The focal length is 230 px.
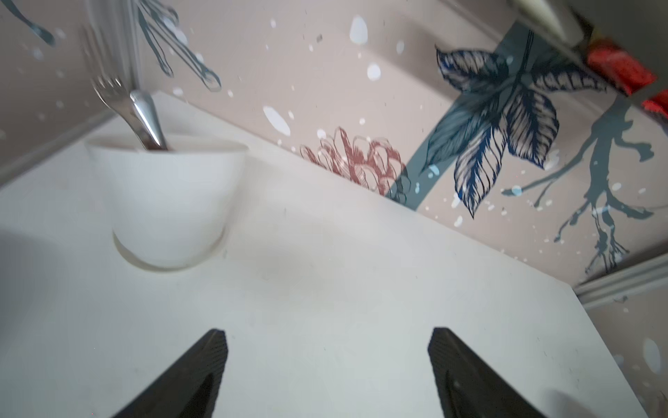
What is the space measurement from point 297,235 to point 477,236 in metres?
0.49

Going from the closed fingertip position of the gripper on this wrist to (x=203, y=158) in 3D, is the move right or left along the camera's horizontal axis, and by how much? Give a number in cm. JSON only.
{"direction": "left", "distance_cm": 9.2}

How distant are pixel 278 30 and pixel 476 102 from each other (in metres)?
0.36

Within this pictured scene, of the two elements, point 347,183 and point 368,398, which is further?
point 347,183

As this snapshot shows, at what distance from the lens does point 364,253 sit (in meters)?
0.41

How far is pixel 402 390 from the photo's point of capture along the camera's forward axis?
0.995 ft

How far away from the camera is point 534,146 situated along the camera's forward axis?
0.46 m

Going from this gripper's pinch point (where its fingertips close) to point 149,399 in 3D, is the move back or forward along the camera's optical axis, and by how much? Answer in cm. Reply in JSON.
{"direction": "back", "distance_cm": 3.4}

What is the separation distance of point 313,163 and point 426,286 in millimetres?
320

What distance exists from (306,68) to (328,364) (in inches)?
16.84

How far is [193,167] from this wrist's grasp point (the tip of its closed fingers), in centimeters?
14.8

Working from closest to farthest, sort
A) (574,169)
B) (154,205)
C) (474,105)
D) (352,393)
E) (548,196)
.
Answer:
(154,205)
(352,393)
(474,105)
(574,169)
(548,196)

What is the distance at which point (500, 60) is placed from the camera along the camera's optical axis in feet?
1.23

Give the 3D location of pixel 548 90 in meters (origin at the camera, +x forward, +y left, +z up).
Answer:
(0.392, -0.366, 0.180)

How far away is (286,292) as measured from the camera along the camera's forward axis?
1.040 ft

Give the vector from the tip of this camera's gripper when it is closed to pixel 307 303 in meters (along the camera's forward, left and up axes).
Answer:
(0.225, 0.033, -0.076)

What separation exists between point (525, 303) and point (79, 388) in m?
0.73

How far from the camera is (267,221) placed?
37.2 cm

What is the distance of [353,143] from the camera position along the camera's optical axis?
489 millimetres

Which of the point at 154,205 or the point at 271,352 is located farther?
the point at 271,352

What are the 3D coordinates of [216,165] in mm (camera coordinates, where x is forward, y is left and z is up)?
(184, 89, 29)

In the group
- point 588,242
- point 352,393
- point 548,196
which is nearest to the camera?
point 352,393

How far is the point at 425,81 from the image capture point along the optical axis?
1.330ft

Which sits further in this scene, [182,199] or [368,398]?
[368,398]

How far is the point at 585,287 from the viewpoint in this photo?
0.65m

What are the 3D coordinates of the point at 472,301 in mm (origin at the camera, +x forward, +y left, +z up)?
(456, -277, -177)

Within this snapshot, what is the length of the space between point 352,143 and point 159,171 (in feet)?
1.24
